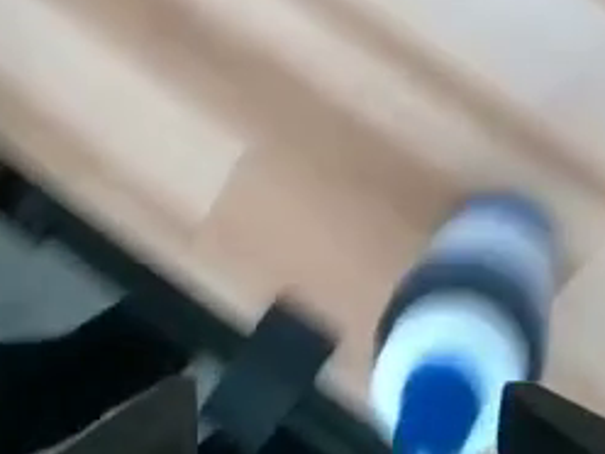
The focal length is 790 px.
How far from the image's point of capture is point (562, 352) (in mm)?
239

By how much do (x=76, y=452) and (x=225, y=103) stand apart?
0.180m

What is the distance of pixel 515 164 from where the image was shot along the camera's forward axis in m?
0.228

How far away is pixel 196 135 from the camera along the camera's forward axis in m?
0.255

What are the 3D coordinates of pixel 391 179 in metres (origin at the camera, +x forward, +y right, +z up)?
(0.240, 0.026, 0.014)

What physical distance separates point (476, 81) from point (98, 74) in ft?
0.394

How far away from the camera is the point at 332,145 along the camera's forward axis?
243mm

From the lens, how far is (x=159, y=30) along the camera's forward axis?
24.9 cm

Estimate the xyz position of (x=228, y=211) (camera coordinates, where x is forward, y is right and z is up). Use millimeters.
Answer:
(260, -25, 5)

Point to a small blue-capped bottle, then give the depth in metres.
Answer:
(457, 333), 0.149 metres

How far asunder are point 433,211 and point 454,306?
0.286 ft

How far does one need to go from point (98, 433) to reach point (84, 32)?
0.197 m

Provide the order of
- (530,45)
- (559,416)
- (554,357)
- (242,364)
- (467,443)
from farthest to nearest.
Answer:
(242,364) > (554,357) > (530,45) > (467,443) > (559,416)

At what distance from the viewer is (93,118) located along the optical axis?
265 mm

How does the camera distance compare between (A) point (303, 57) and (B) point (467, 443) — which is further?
(A) point (303, 57)

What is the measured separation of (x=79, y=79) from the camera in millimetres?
262

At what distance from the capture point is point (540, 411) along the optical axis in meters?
0.093

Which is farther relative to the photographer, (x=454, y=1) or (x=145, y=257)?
(x=145, y=257)
